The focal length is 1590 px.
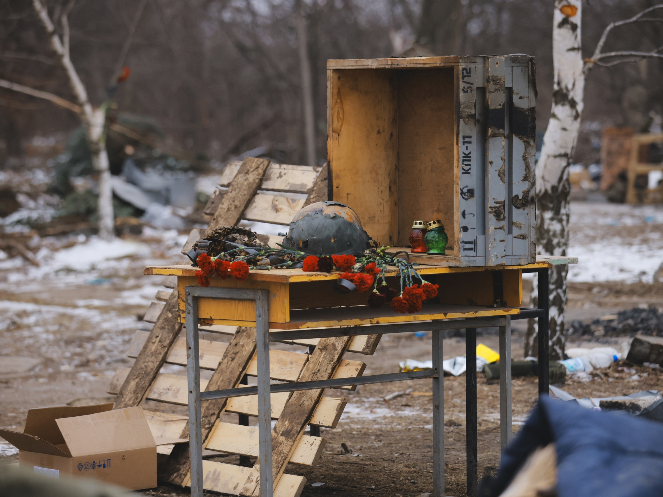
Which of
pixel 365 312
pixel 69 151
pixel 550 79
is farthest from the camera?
pixel 550 79

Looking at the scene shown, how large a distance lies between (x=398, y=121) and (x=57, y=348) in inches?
357

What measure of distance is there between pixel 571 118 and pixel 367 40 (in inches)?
1729

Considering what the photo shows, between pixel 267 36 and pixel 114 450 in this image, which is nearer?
pixel 114 450

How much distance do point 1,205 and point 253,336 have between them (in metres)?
28.7

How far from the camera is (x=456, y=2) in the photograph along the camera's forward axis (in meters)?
40.4

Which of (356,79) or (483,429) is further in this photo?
(483,429)

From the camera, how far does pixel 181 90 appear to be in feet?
209

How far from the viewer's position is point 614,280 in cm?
2295

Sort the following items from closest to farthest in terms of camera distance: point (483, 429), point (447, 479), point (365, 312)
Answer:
point (365, 312) → point (447, 479) → point (483, 429)

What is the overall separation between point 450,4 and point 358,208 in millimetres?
32024

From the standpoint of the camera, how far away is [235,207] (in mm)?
10658

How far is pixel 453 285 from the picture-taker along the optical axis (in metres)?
8.35

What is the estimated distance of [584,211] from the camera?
35277 mm

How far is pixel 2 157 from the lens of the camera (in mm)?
57445

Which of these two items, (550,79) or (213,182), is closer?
(213,182)

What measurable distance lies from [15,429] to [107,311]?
9890 millimetres

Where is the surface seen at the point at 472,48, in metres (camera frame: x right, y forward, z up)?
(5.07, 57.21, 7.20)

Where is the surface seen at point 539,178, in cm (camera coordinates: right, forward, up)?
(175, 1335, 59)

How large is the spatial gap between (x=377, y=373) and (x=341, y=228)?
22.9 feet

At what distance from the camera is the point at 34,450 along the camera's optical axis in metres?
8.23

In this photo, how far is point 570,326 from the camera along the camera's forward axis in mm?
16980

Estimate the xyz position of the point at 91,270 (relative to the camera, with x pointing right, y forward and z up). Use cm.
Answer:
(-424, 2793, -39)
